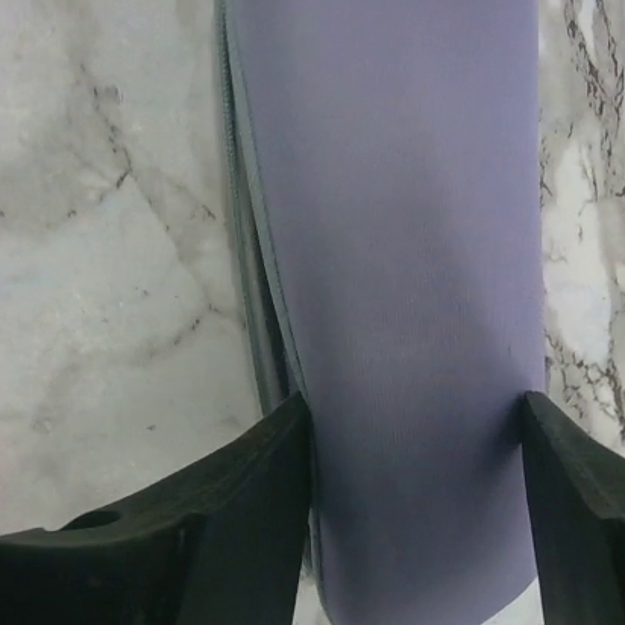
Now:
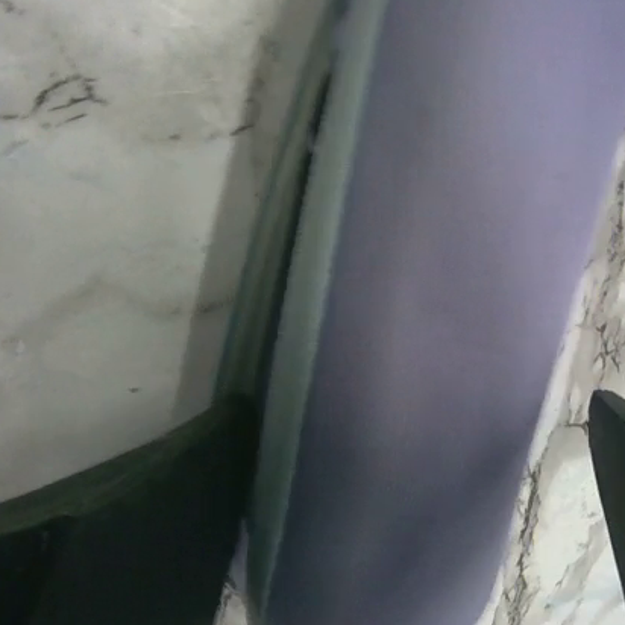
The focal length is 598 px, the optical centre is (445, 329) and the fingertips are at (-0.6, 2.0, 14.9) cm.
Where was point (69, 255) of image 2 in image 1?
[44, 343]
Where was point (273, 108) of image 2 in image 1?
[142, 145]
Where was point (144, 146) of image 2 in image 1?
[52, 232]
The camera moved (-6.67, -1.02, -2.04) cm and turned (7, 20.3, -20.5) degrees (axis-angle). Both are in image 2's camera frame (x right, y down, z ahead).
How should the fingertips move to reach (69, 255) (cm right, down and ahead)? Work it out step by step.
Same point in image 1: (44, 343)
Lens distortion: small
Without the rotation = (44, 343) rotated by (-7, -20.3, 20.5) degrees = (-354, 189)
Disparity in x = -354 - 69 = -423 px
Pixels from centre = -354 - 445 = -799 px
Depth = (focal length × move right - pixels from centre × move ahead) / disparity = (598 × (-6.67) - (-799) × (-2.04)) / (-423) = (-3988.66 - 1629.96) / (-423) = -5618.62 / (-423) = 13.3 cm
Right of the camera = (x - centre x) × depth / focal length = (69 - 445) × 13.3 / 598 = -8.4 cm
Down from the camera = (y - centre y) × depth / focal length = (255 - 329) × 13.3 / 598 = -1.6 cm
From the fingertips = (right, down, depth) - fingertips = (-8.4, -1.6, 13.3) - (-0.6, 2.0, 14.9) = (-7.8, -3.6, -1.6) cm
Is that point where the fingertips would close? no
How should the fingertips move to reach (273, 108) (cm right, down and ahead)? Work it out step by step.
Same point in image 1: (142, 145)
Lens distortion: small
Without the rotation = (142, 145) rotated by (-7, -20.3, 20.5) degrees = (-66, 28)
Disparity in x = -66 - 273 = -339 px
Pixels from centre = -66 - 445 = -511 px
Depth = (focal length × move right - pixels from centre × move ahead) / disparity = (598 × (-6.67) - (-511) × (-2.04)) / (-339) = (-3988.66 - 1042.44) / (-339) = -5031.1 / (-339) = 14.8 cm
Right of the camera = (x - centre x) × depth / focal length = (273 - 445) × 14.8 / 598 = -4.3 cm
Down from the camera = (y - centre y) × depth / focal length = (108 - 329) × 14.8 / 598 = -5.5 cm
From the fingertips = (right, down, depth) - fingertips = (-4.3, -5.5, 14.8) - (-0.6, 2.0, 14.9) = (-3.7, -7.5, -0.1) cm
Is that point where the fingertips would close? no
